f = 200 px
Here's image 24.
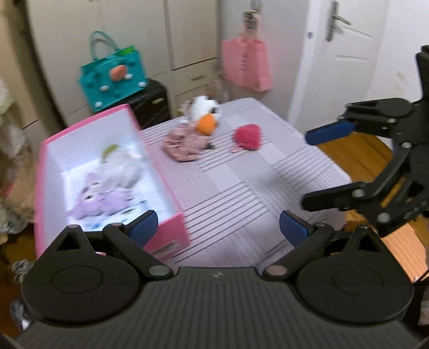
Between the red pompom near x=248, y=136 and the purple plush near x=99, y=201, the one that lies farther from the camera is the red pompom.
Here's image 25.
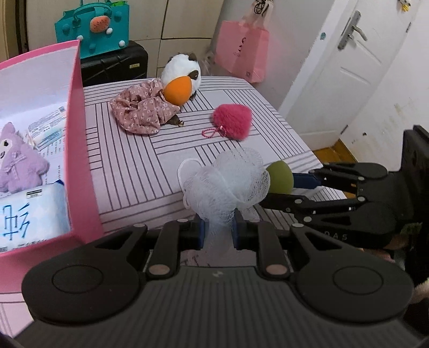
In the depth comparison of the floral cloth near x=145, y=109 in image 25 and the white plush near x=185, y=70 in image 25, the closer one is the floral cloth.
